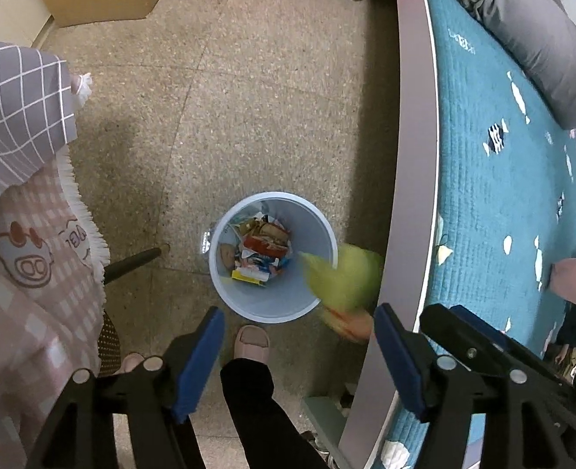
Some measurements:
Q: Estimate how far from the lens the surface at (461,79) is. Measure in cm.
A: 41 cm.
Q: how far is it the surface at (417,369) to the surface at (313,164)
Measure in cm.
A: 76 cm.
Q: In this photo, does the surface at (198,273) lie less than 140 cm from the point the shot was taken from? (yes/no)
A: Yes.
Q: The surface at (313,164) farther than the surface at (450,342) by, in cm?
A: 67 cm.
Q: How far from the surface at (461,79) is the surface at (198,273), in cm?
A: 81 cm.
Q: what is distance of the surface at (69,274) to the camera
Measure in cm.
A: 18 cm.
